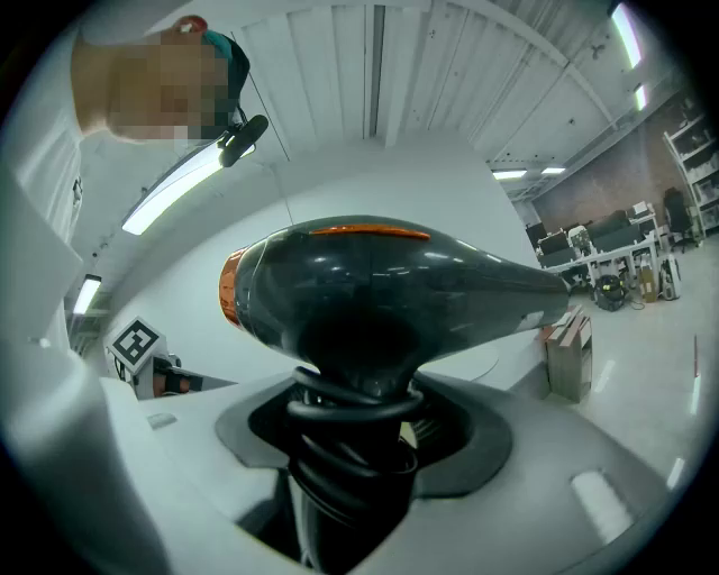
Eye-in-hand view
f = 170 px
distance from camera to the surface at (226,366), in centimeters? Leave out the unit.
105.8

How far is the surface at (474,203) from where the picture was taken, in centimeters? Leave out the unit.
120.6

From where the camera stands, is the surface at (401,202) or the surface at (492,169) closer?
surface at (401,202)

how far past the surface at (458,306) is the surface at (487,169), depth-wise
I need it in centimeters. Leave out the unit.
118.9

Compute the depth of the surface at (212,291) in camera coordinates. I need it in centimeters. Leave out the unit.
113.0

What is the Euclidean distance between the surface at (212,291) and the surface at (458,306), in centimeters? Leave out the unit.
162.7

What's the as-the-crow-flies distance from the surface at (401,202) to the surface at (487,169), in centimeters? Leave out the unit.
109.4

